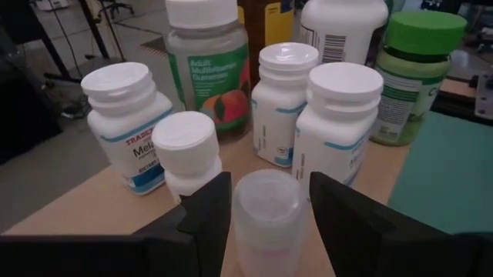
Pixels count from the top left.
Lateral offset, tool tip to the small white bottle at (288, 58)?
Right by 0.015 m.
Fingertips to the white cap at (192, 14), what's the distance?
About 0.122 m.
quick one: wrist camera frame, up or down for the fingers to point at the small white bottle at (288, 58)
Up.
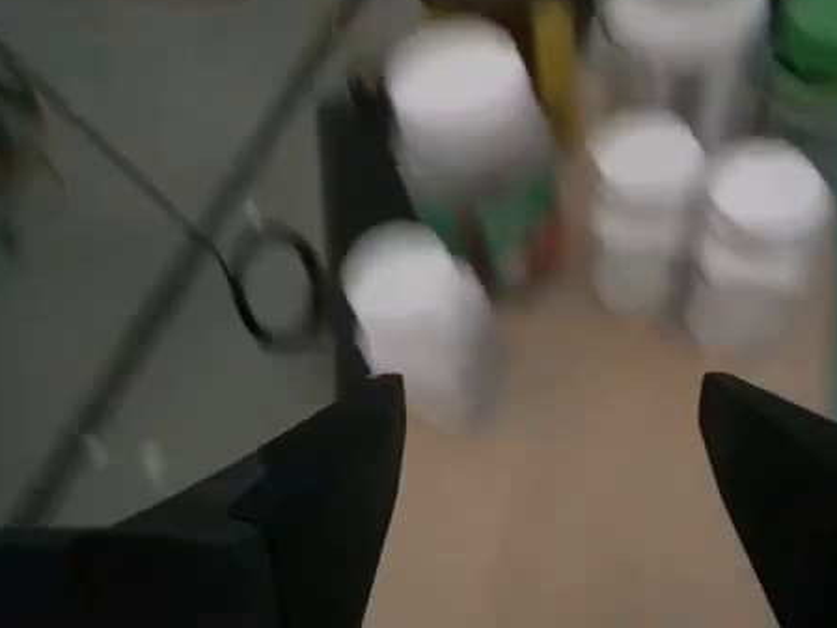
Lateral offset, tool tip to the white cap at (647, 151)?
Right by 0.043 m.
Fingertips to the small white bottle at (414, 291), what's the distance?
About 0.104 m.
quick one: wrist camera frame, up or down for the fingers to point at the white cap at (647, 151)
Up.
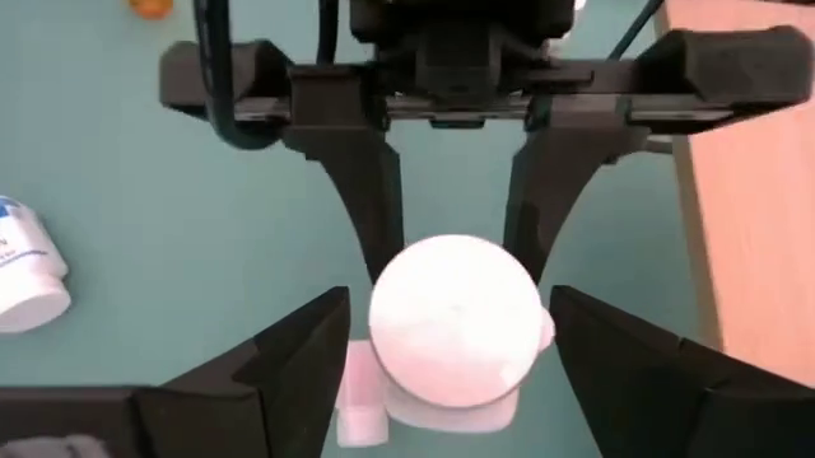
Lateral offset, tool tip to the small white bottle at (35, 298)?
Left by 0.248 m.
